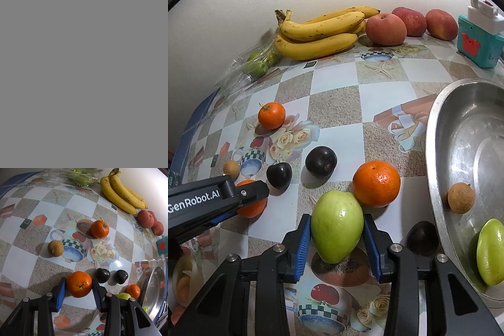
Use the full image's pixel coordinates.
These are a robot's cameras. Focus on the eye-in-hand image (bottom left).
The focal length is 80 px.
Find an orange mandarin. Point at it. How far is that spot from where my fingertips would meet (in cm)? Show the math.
Where the fingertips would meet: at (77, 279), depth: about 13.1 cm
Orange mandarin: at (79, 284), depth: about 10.0 cm
Ahead = object depth - fingertip depth = 10.0 - 13.1 = -3.1 cm
Right of the fingertips: about 0.2 cm
Down from the fingertips: about -0.1 cm
Total distance = sqrt(ahead^2 + right^2 + down^2) = sqrt((-3.1)^2 + 0.2^2 + (-0.1)^2) = 3.1 cm
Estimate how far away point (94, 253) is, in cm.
15.0
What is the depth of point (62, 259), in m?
0.136
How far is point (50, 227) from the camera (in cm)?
14.0
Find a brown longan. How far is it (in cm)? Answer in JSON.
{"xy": [55, 248], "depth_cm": 11.4}
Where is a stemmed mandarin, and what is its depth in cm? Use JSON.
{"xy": [99, 229], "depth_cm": 13.1}
